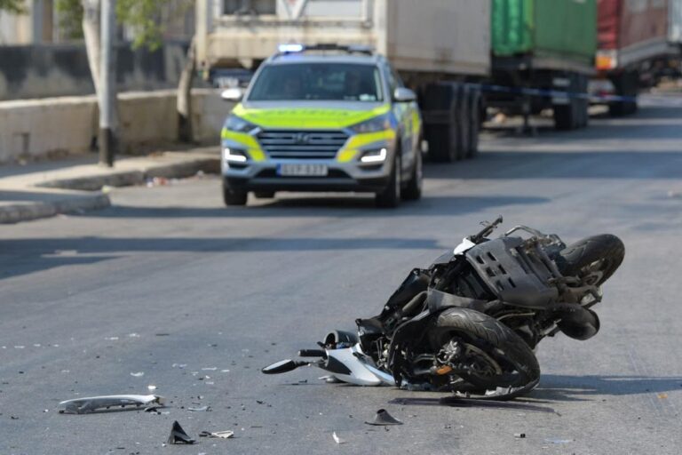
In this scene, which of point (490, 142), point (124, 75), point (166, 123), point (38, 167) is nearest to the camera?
point (38, 167)

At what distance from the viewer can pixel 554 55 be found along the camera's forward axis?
2682 inches

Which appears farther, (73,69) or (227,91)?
(73,69)

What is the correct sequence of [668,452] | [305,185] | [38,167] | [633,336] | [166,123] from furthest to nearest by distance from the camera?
[166,123], [38,167], [305,185], [633,336], [668,452]

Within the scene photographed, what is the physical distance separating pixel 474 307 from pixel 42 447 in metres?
2.43

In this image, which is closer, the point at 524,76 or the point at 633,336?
the point at 633,336

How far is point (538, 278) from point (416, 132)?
2468 centimetres

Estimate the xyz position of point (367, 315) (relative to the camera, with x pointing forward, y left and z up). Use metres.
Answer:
(18.98, -0.17, -0.56)

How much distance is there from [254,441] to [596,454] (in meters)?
1.41

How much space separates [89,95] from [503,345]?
59012 millimetres

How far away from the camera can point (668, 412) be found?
520 inches

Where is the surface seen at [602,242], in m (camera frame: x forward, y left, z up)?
(14.25, -1.25, -0.07)

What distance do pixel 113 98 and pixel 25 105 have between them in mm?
1464

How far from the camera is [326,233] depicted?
29016 mm

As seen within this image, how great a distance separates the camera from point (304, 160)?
1321 inches

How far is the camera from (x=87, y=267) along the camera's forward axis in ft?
79.4

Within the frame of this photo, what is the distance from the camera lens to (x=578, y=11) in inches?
2923

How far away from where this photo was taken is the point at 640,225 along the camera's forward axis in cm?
3050

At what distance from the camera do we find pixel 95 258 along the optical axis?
25.6 m

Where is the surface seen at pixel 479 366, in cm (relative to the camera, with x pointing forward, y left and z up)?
(1334, -62, -62)

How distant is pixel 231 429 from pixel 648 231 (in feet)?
57.1

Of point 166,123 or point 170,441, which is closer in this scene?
point 170,441

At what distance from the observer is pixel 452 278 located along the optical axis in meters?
13.7
